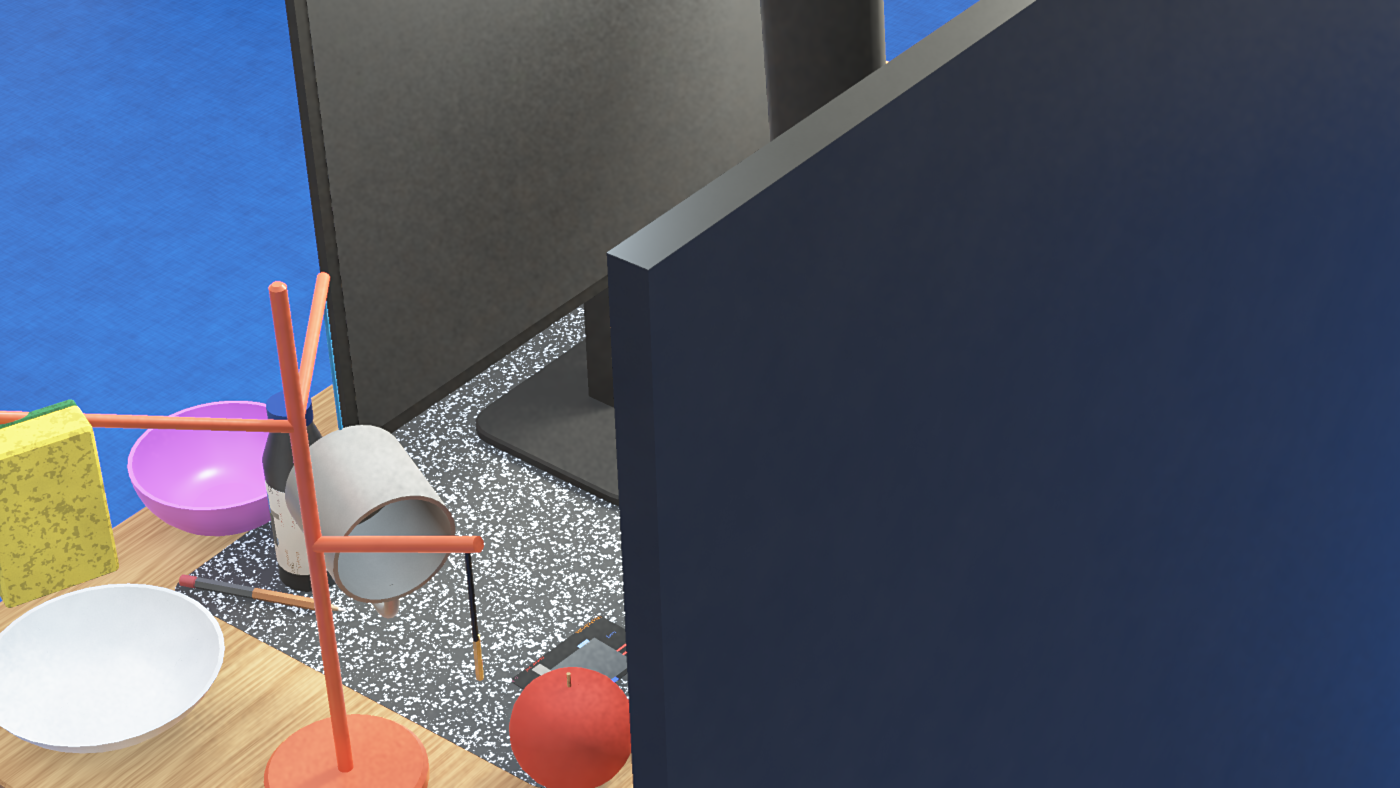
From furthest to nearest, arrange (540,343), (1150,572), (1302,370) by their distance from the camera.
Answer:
1. (540,343)
2. (1302,370)
3. (1150,572)

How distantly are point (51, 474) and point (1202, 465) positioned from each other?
0.660m

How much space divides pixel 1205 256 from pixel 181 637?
0.720 meters

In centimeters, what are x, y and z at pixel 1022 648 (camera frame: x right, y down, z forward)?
(17.5, 13.8, 133.3)

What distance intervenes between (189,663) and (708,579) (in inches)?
26.96

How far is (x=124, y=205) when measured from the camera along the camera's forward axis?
139.48 inches

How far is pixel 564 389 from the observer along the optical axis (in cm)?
186.0

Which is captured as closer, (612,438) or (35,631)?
(35,631)

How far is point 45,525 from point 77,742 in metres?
0.323

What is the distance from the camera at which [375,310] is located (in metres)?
1.562

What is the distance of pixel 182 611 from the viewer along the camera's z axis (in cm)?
163.2

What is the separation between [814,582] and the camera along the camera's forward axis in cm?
110.6

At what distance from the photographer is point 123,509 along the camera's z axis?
296.4 cm

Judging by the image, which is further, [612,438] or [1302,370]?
[612,438]

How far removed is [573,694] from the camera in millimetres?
1494

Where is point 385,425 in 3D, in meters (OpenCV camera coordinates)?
(-0.206, 0.021, 1.613)

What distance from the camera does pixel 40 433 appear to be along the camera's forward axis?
1266mm
